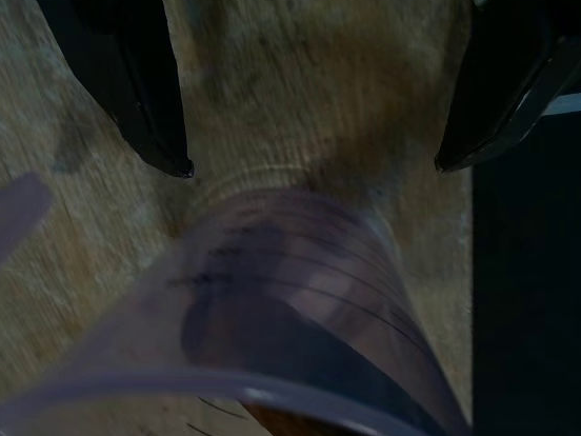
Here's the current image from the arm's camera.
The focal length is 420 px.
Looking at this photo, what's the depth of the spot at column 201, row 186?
0.172 metres

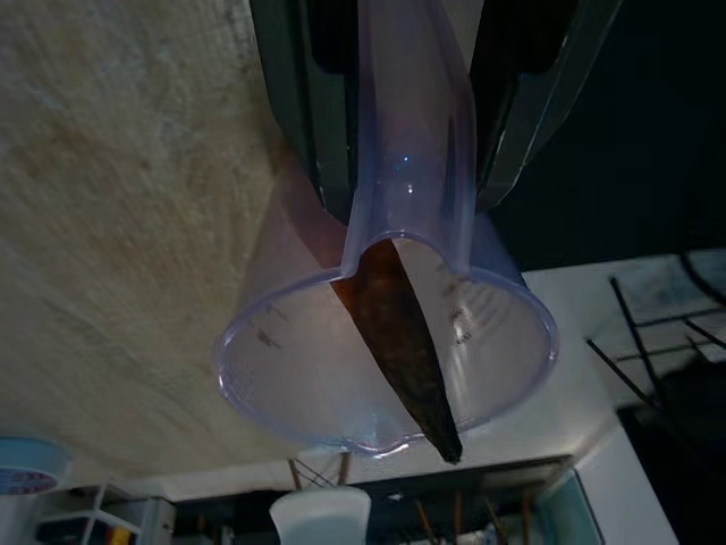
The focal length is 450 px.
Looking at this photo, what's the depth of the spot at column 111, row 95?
0.173 metres

